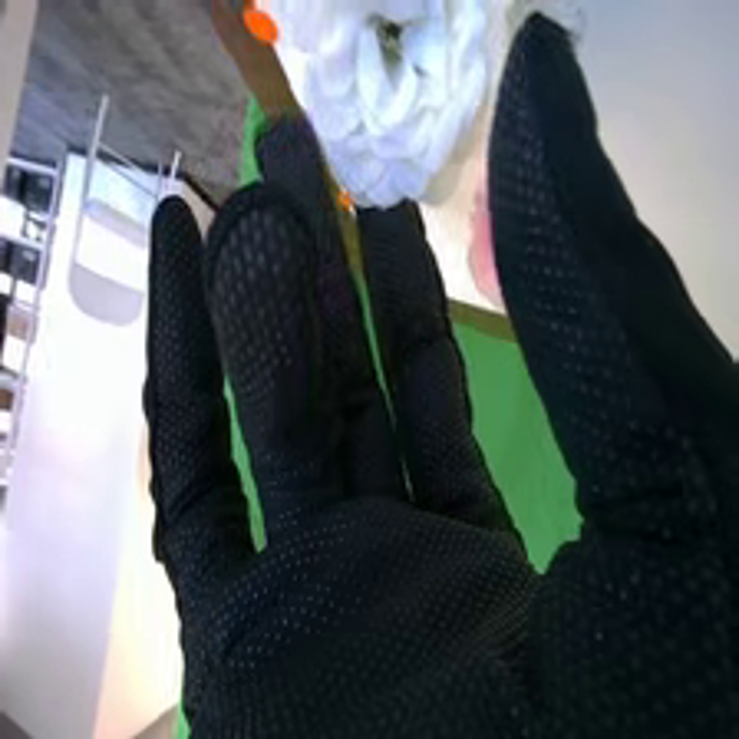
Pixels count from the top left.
[INFO] the surface at x=179, y=430 ↔ the surface at x=212, y=513 distance: 1.6 centimetres
[INFO] the surface at x=179, y=430 distance to camera: 10.7 centimetres
[INFO] camera-to-surface at x=212, y=513 distance: 10.6 centimetres
